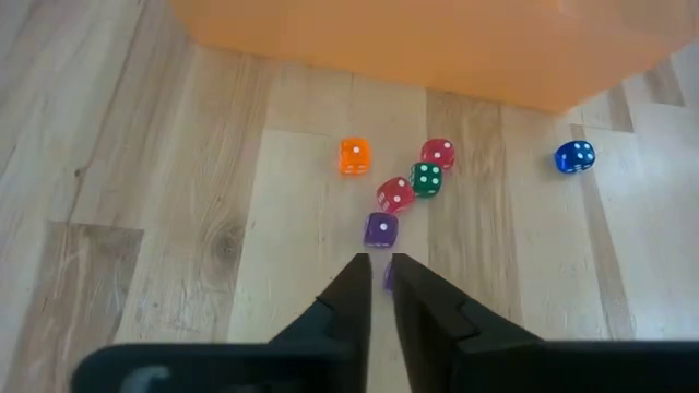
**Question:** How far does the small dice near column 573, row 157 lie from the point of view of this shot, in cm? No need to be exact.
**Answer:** 19 cm

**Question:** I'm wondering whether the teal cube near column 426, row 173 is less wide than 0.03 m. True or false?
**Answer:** true

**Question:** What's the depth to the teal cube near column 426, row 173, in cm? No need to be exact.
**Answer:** 17 cm

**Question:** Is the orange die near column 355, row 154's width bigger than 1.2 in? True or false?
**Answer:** false

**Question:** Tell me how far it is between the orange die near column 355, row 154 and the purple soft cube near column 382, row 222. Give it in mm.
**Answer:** 35 mm

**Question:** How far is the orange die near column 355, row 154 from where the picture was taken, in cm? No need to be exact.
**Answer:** 17 cm

